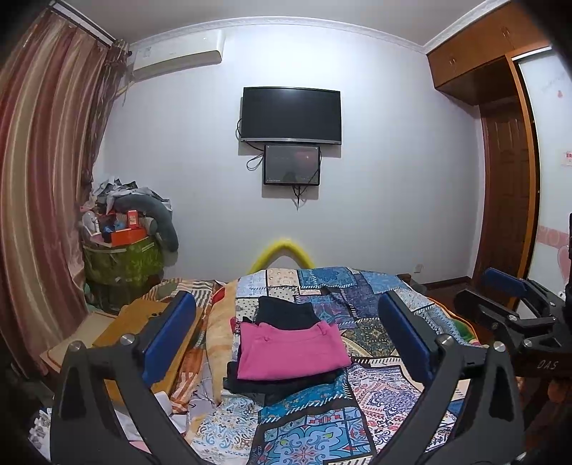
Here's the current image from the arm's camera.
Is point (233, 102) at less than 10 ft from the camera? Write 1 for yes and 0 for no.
1
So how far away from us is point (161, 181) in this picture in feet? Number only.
5.1
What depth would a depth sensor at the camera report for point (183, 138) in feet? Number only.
4.9
